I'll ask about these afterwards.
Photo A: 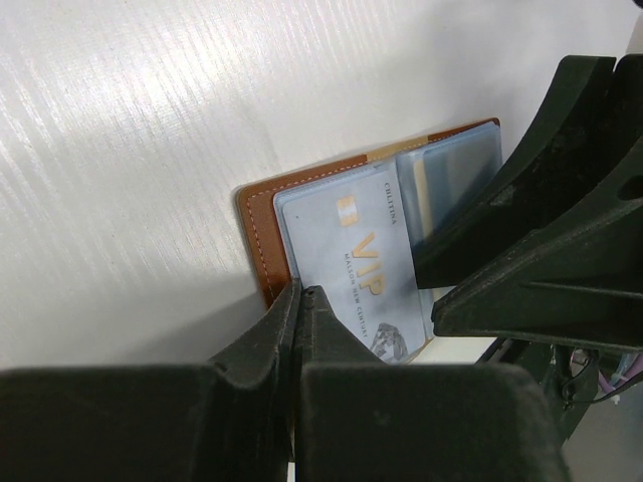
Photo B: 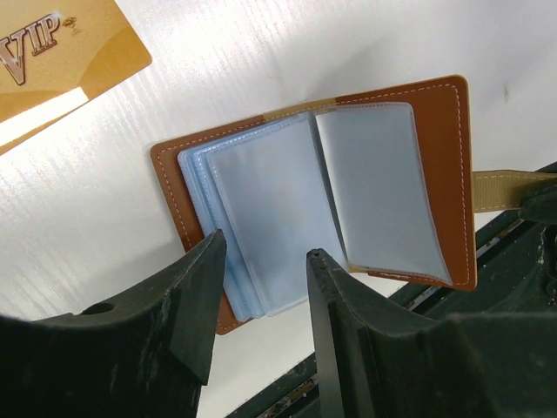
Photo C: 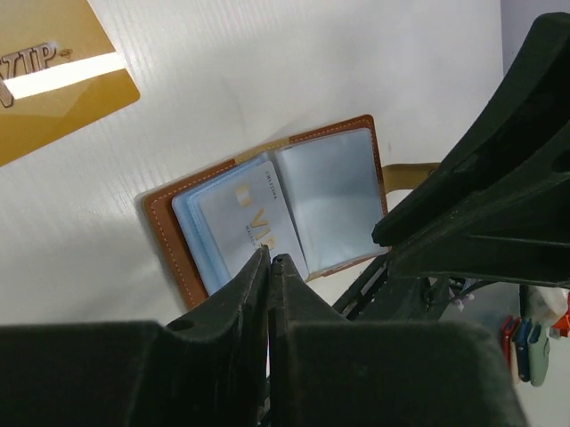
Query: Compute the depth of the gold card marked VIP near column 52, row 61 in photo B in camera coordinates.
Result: Approximately 13.5 cm
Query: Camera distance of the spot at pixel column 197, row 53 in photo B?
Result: Approximately 15.5 cm
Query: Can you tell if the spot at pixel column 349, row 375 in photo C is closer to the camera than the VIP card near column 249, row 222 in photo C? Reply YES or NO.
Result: YES
